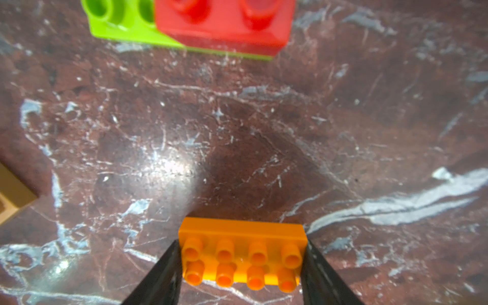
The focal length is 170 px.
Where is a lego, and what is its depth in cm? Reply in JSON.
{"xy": [231, 251], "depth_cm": 8.2}
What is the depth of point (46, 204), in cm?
9.6
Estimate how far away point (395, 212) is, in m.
0.087
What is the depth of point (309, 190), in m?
0.085
